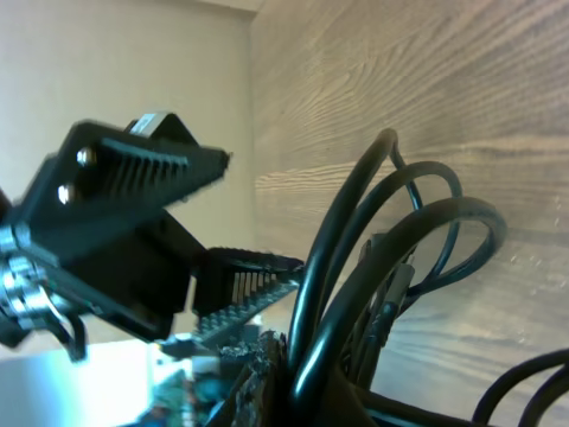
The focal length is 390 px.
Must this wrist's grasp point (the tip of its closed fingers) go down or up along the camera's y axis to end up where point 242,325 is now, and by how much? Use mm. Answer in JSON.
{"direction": "down", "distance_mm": 33}

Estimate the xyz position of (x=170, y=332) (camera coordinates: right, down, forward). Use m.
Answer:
(-0.070, 0.073, 0.239)

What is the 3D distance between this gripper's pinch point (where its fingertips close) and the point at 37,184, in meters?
0.135

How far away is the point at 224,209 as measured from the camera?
96.3 cm

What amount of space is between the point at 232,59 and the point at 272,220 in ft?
1.374

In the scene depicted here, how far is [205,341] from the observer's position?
233mm

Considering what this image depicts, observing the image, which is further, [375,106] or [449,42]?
[375,106]

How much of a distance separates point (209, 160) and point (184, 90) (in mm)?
837

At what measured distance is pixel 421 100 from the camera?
38.9cm

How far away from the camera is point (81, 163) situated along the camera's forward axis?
0.172 metres

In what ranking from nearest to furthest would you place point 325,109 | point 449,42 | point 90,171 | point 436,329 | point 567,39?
point 90,171 → point 567,39 → point 449,42 → point 436,329 → point 325,109

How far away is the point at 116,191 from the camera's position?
0.544ft

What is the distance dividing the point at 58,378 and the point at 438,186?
3.501 m

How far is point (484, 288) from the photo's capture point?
0.326 metres

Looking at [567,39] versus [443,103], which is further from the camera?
[443,103]

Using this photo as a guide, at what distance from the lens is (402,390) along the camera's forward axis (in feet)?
1.450

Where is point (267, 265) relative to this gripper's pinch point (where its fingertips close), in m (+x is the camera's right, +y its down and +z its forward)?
(-0.015, -0.002, 0.147)

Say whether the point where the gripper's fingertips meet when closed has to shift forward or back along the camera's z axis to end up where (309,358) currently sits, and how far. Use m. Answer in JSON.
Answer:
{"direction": "back", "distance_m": 0.019}

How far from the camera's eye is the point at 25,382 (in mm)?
2974

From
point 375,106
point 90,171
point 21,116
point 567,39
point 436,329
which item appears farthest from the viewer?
point 21,116

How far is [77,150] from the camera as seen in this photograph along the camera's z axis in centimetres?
17.4

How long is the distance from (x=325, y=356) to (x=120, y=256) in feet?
0.534

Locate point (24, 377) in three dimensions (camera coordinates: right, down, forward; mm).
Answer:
(-1950, 1234, 2967)

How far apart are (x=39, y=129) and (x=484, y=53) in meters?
0.878

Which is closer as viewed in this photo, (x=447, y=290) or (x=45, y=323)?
(x=45, y=323)

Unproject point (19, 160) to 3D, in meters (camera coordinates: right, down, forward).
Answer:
(-0.563, -0.112, 0.840)

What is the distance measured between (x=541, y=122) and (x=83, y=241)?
0.302 m
